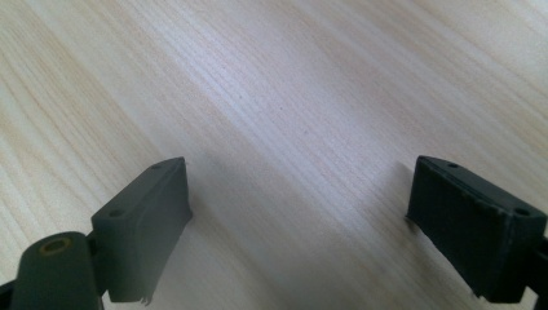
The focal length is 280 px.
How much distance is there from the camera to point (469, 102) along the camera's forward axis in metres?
0.110

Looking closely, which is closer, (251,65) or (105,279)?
(105,279)

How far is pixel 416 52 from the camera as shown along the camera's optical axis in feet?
0.373

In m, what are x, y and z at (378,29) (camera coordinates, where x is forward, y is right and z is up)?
(0.116, 0.043, 0.052)

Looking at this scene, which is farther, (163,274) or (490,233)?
(163,274)

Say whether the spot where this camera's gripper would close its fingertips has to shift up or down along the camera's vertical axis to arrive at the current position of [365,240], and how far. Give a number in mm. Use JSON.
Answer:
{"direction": "down", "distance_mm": 25}

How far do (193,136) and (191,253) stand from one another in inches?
1.72

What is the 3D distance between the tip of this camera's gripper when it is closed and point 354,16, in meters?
0.069

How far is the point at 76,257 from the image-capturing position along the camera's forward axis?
2.21 inches

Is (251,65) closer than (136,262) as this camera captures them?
No

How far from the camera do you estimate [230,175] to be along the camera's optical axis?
0.106 metres

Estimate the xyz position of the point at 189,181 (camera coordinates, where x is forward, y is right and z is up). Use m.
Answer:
(0.106, -0.032, -0.010)

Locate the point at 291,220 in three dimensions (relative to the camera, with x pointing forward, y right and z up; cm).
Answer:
(10.3, 0.7, -2.4)

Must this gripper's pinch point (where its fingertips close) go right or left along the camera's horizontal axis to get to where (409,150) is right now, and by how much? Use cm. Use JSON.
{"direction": "right", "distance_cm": 4.3}

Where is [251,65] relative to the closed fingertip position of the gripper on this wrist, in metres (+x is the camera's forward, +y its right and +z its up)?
(0.001, -0.018, 0.043)

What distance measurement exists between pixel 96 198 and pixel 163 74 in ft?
0.178

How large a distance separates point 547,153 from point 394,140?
0.058m

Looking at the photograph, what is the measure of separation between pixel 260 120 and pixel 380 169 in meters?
0.049

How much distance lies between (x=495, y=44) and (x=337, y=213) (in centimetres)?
9.5

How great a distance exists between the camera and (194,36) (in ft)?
0.380

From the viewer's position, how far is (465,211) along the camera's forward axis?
68 millimetres

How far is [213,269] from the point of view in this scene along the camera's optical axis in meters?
0.100

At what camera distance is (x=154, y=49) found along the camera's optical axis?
11.5cm

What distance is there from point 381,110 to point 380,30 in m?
0.035

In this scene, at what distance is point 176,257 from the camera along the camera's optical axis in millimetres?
101
